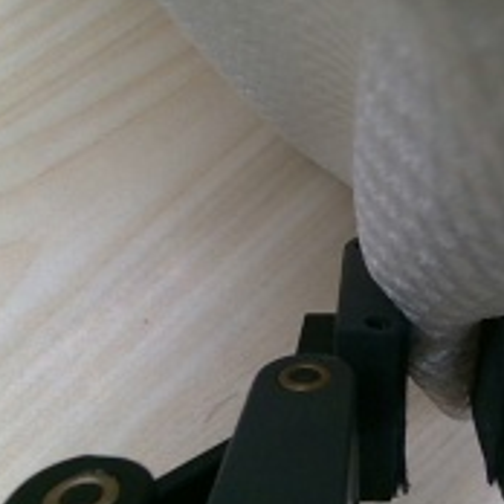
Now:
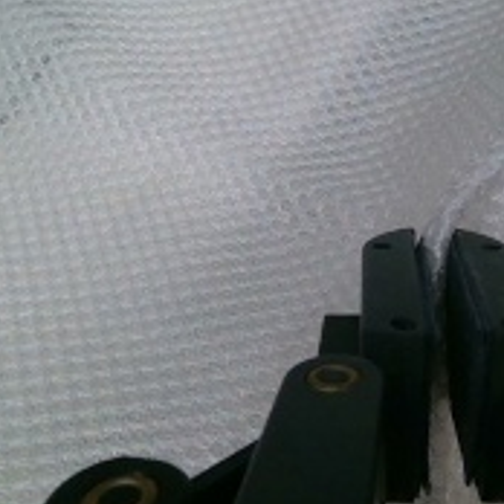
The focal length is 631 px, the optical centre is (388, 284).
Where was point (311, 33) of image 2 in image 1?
out of view
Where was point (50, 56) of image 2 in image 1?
out of view
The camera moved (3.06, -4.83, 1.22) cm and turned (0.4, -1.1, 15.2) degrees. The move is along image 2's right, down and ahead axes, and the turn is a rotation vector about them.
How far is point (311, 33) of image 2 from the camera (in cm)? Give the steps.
Match in image 1: out of view, so can't triangulate
Depth ≈ 17.0 cm
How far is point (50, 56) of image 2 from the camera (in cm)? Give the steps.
Match in image 1: out of view, so can't triangulate
Depth ≈ 16.6 cm
